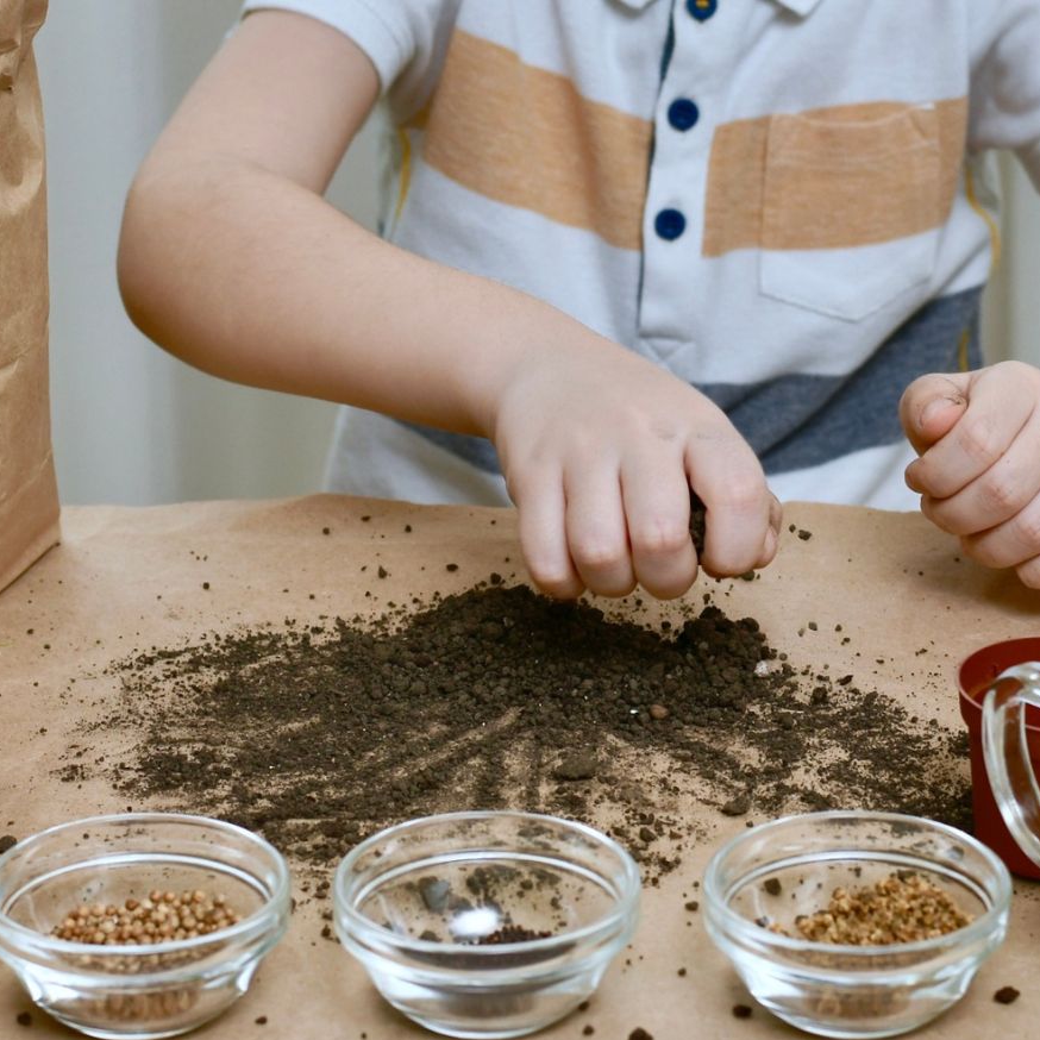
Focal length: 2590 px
the glass bowl at (x=486, y=918) measured width ... 83 mm.
estimated 3D distance, the glass bowl at (x=486, y=918) to the terracotta plant pot at (x=1034, y=738) ... 164 mm.
true width of the bowl of brown granule at (x=854, y=918) ... 82 mm.
